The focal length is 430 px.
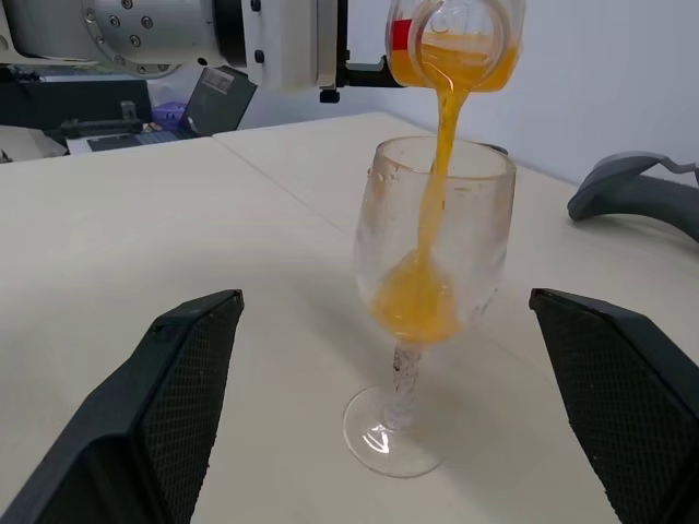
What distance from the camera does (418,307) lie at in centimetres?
18.6

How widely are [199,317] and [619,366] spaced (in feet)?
0.243

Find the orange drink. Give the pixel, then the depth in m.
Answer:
(441,152), 0.175 m

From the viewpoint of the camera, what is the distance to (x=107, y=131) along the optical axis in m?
1.085

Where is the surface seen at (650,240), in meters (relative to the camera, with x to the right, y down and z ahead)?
(0.385, -0.028, 0.517)

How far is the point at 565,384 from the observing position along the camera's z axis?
0.294 ft

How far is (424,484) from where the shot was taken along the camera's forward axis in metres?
0.237

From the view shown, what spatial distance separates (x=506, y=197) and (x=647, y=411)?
0.386ft

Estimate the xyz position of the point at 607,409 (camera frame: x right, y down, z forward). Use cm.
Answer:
(4.8, 2.6, 7.5)

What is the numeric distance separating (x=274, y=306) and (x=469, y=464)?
0.189 m

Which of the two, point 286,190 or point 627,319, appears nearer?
point 627,319

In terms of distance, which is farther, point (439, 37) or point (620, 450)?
point (439, 37)

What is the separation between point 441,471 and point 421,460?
1.3 centimetres

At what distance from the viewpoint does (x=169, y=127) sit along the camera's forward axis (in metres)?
1.142

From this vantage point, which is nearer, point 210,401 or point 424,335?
point 210,401

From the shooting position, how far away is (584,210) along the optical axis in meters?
0.510

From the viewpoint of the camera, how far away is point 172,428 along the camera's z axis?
0.213 feet

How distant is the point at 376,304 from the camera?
0.196 meters
